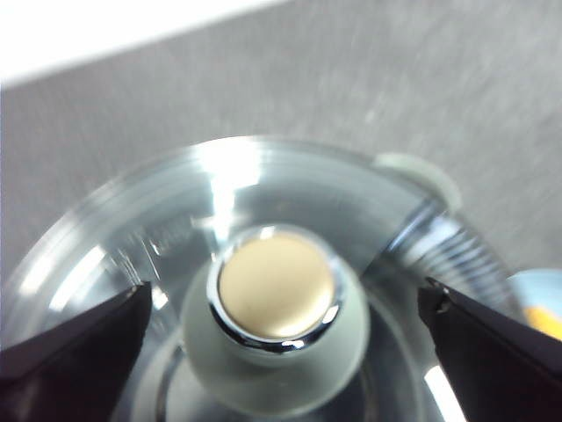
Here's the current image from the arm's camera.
How far would I have to move to get from the surface at <455, 395> to the pale green knob near <274, 317> in a straight line? I need it in millimeters. A rough figure will do. Leave out the unit.
Answer: 58
Estimate, in the real 3D scene, the distance from the surface at <447, 109> to the surface at <432, 51>. I need it in millimeters. A rough figure will do. Leave out the unit.
Answer: 121
In this picture, how far from the camera is the pale green knob near <274, 317>? I need it in millimeters. A rough figure will do. Leave out the unit.
Answer: 131
How far off is the surface at <455, 395> from whoever took this picture? I need it in millimeters. A rough figure will do. Leave out the unit.
Answer: 114
The surface at <432, 51> and the surface at <34, 377>: which one is nearer to the camera?
Answer: surface at <34, 377>
